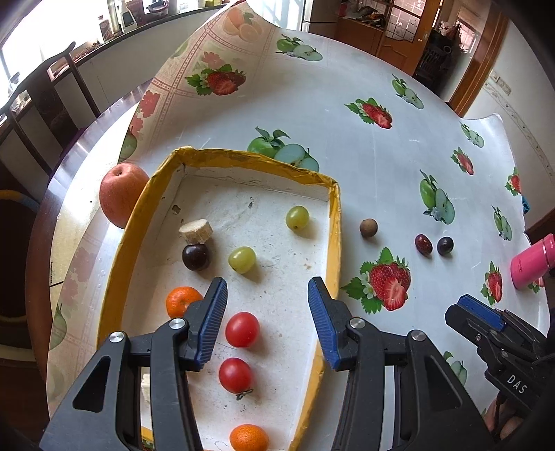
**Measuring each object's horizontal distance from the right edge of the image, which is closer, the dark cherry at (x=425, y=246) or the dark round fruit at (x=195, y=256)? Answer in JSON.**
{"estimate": "the dark cherry"}

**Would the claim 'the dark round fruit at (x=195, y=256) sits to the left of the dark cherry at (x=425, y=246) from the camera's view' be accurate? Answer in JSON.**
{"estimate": "yes"}

